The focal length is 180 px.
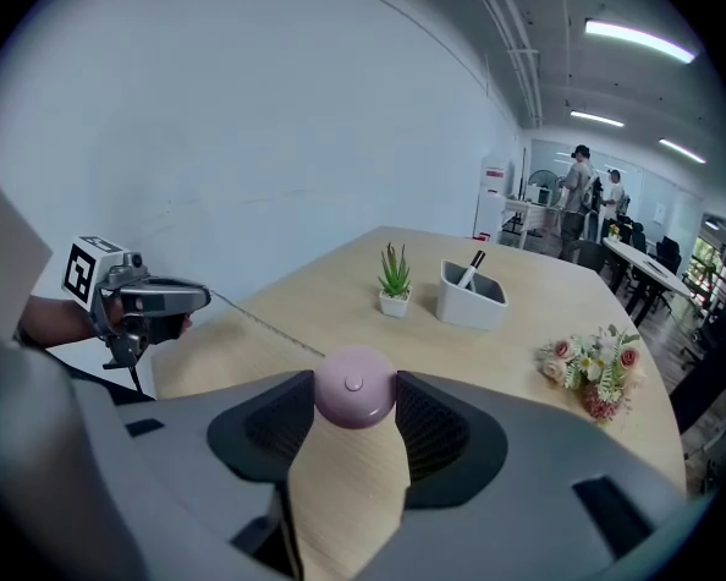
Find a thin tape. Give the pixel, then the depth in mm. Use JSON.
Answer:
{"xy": [269, 327], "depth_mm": 342}

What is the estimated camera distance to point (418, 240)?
71.8 centimetres

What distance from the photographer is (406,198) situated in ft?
3.453

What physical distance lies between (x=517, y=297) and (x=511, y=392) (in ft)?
0.868

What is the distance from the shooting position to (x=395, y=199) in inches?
39.05

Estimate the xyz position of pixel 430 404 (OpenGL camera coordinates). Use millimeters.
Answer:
(30, -51, -73)

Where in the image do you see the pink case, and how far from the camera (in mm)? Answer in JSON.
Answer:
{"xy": [356, 387], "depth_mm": 108}

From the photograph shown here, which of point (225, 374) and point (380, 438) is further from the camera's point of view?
point (225, 374)

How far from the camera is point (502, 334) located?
29.1 cm

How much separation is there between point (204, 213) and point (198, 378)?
49.5 cm

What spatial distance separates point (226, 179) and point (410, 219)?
40.72 inches

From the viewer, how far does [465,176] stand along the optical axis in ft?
5.042

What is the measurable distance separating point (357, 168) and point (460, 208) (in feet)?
4.559

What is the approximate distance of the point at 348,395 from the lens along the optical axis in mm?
107

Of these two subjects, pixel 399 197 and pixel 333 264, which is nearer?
pixel 333 264

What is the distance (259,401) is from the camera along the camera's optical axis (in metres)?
0.065

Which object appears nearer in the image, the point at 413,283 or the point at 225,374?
the point at 225,374

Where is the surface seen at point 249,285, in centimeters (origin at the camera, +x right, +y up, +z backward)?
(-42.3, 1.5, -62.3)

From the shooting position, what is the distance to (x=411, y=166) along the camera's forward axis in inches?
38.64
